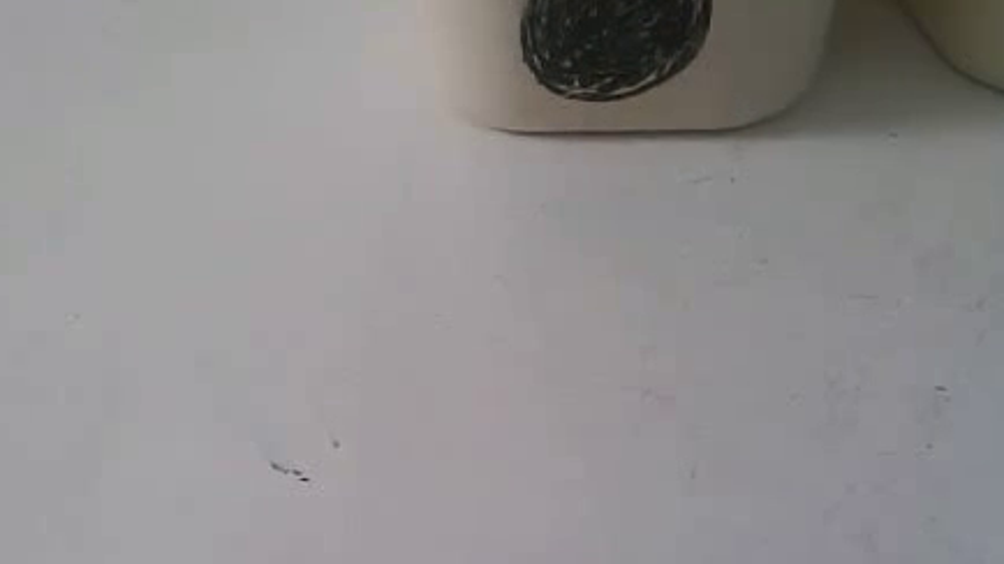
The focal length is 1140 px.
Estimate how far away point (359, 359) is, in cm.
36.4
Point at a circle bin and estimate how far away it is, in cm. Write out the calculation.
Location: (630, 24)
Edge pixels: (426, 18), (829, 18)
Apparent span = 829 - 426 = 403 px
Real span ≈ 15.1 cm
Depth = focal length × real span / apparent span = 1140 × 15.1 / 403 = 42.7 cm
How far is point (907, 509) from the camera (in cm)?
30.4
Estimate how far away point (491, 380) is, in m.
0.353
